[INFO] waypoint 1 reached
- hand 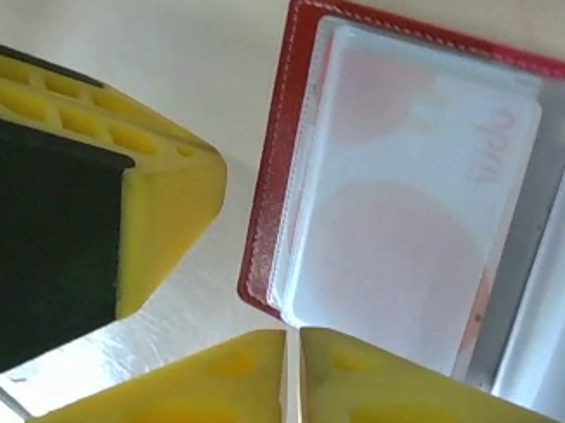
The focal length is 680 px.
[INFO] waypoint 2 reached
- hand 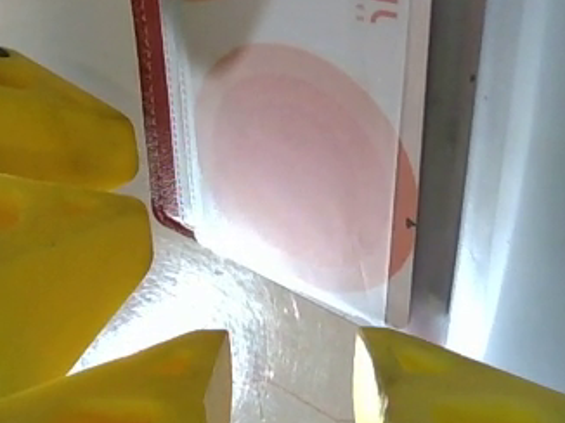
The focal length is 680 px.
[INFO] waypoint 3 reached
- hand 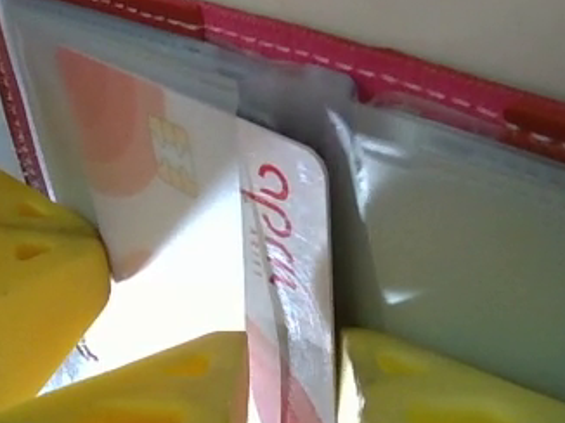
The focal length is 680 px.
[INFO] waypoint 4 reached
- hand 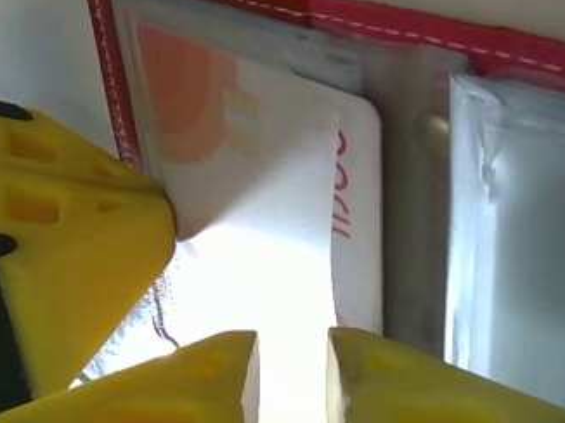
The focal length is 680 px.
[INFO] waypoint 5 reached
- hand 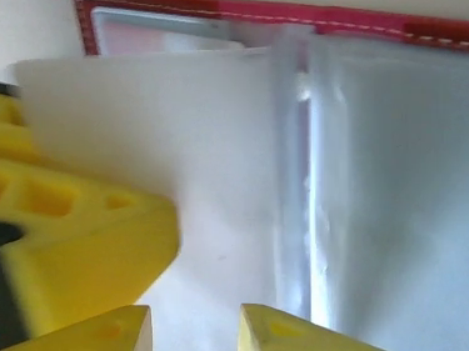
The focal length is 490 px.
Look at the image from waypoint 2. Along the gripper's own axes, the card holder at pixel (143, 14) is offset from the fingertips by 0.03 m left, 0.02 m up and 0.08 m forward.
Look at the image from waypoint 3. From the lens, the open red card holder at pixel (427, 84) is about 0.07 m away.
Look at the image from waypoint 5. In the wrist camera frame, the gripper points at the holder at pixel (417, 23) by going up.
